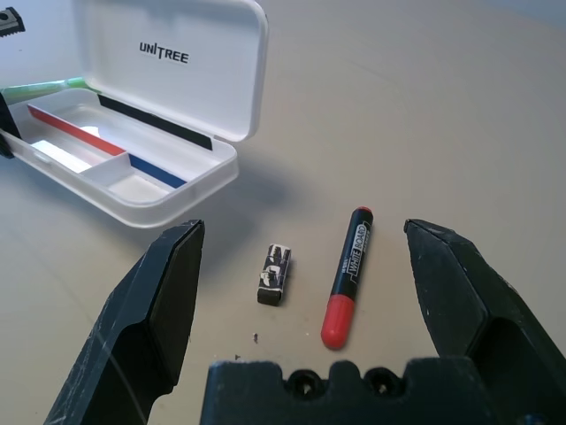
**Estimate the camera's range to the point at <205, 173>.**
The point at <205, 173> sits about 22.0 cm away.

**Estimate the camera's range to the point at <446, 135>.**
The point at <446, 135> sits about 40.6 cm away.

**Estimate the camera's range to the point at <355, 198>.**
The point at <355, 198> sits about 31.8 cm away.

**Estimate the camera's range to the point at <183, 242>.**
The point at <183, 242> sits about 9.9 cm away.

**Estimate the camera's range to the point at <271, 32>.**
The point at <271, 32> sits about 59.4 cm away.

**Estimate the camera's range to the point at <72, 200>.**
The point at <72, 200> sits about 28.5 cm away.

